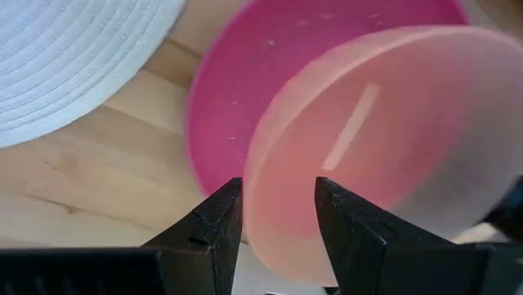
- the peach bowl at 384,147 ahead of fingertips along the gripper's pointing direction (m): 0.089
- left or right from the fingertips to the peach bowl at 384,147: right
